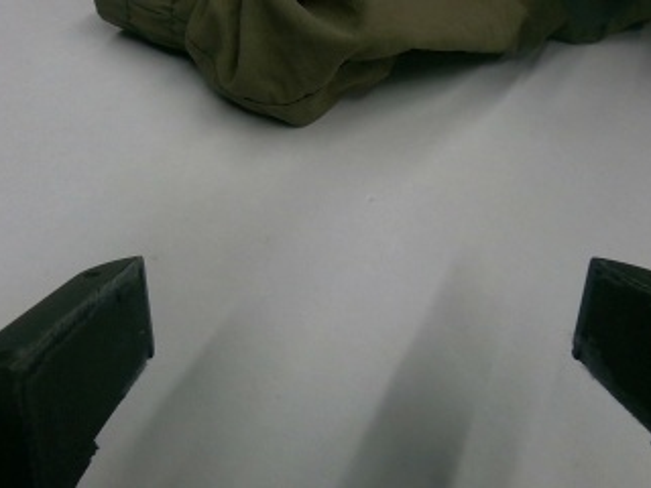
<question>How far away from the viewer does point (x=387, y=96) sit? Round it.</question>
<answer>19cm</answer>
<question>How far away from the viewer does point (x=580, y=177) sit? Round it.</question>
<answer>19cm</answer>
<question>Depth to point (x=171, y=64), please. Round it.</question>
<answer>18cm</answer>
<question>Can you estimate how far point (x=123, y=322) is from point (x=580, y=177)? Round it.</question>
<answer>19cm</answer>
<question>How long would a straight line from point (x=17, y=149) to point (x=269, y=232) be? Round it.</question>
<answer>9cm</answer>
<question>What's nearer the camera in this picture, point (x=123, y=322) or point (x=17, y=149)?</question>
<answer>Point (x=123, y=322)</answer>
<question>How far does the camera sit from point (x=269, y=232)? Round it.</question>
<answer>14cm</answer>
